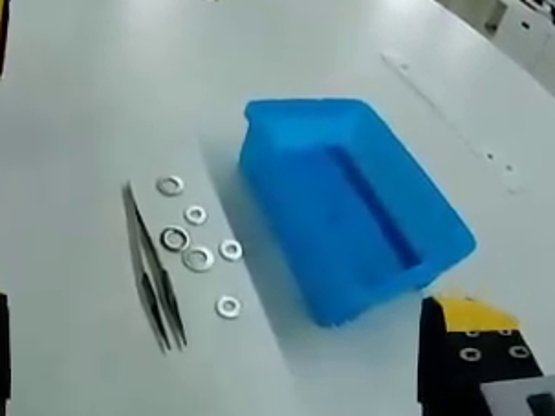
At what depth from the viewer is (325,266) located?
0.224m

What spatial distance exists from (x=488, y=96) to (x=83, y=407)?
0.700 m

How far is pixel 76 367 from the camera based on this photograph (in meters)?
0.172

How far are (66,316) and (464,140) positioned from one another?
46.7 cm

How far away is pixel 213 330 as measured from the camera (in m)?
0.214

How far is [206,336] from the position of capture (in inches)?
8.27

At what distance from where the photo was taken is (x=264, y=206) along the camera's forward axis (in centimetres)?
28.0

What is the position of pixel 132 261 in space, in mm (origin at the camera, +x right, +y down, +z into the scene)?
(-86, 35, 223)

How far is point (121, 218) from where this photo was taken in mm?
239

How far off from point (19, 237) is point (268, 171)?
171 mm

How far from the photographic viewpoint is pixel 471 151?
443mm

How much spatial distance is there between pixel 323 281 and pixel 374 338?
6.0 cm

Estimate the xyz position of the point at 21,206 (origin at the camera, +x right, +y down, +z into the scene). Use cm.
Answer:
(-16.5, 0.6, 21.4)

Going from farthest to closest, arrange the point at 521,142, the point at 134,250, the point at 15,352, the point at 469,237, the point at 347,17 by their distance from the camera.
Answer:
the point at 347,17, the point at 521,142, the point at 469,237, the point at 134,250, the point at 15,352

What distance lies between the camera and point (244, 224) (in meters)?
0.270

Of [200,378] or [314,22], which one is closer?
[200,378]

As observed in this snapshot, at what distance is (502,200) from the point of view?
15.53 inches

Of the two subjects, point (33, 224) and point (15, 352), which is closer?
point (15, 352)

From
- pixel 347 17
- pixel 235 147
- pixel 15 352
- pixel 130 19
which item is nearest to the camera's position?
pixel 15 352

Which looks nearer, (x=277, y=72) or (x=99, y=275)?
(x=99, y=275)

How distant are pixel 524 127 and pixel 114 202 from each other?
2.103 feet

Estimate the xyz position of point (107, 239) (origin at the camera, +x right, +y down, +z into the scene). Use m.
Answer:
(-0.105, 0.023, 0.226)

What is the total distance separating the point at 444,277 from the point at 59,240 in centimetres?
28.3
